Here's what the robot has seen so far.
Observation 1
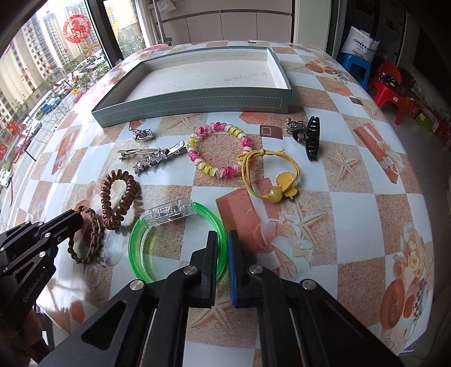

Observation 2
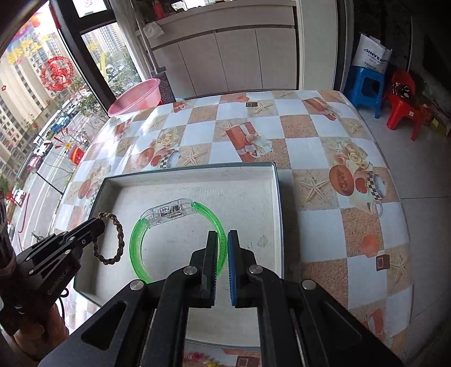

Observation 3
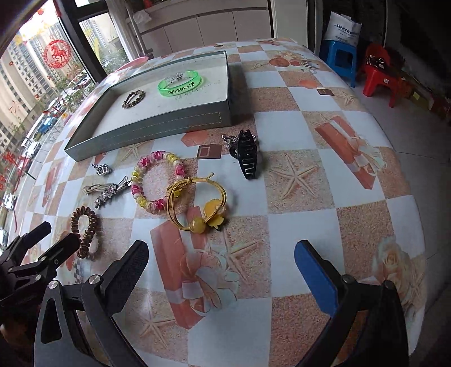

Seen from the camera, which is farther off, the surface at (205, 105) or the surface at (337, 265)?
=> The surface at (205, 105)
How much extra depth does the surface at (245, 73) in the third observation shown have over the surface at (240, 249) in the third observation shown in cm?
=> 12.6 centimetres
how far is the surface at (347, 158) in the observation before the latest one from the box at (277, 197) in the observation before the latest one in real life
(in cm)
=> 15.5 centimetres
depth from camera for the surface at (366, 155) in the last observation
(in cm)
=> 13.8 centimetres
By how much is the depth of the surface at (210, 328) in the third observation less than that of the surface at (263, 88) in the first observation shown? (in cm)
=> 6.2 centimetres
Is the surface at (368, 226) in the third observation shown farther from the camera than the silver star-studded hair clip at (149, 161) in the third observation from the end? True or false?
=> False
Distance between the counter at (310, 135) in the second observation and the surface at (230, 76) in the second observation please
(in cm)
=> 123.3 centimetres
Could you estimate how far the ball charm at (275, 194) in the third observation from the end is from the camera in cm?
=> 13.3 centimetres
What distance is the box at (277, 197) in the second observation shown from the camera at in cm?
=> 18.5 centimetres
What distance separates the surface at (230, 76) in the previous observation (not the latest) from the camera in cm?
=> 116.4 centimetres
